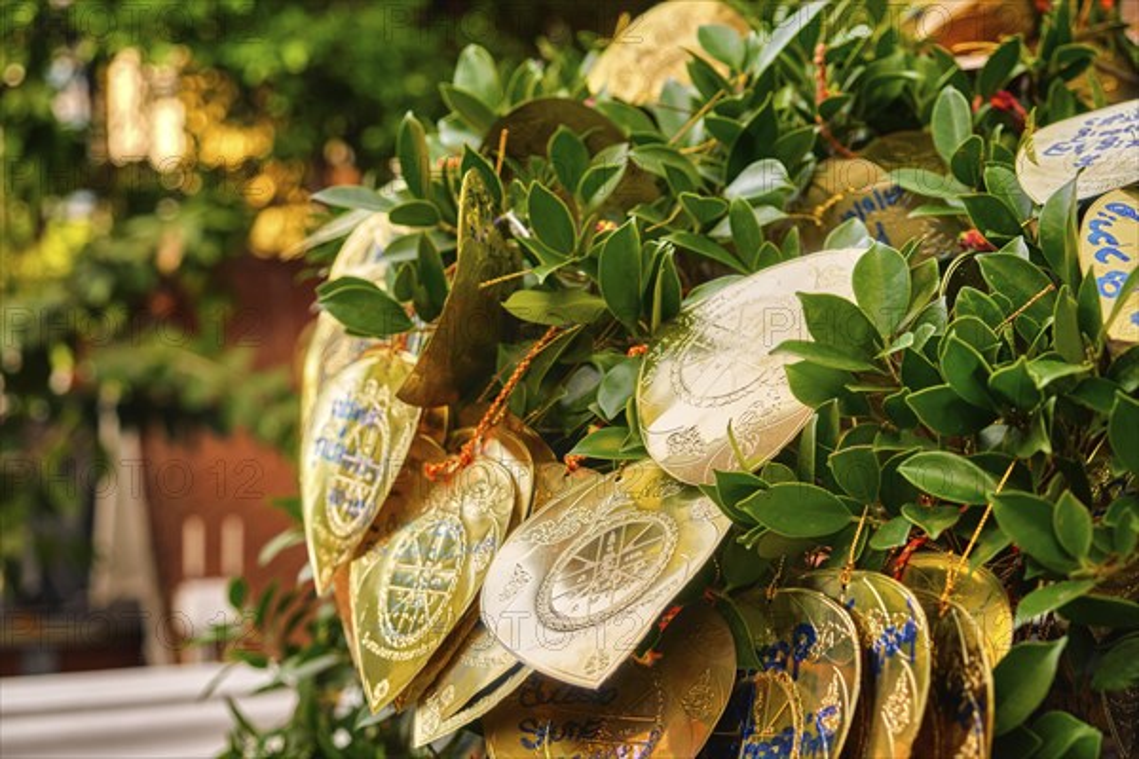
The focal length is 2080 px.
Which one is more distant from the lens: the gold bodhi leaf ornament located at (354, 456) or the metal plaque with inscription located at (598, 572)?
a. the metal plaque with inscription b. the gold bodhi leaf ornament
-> b
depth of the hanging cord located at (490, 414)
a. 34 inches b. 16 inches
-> a
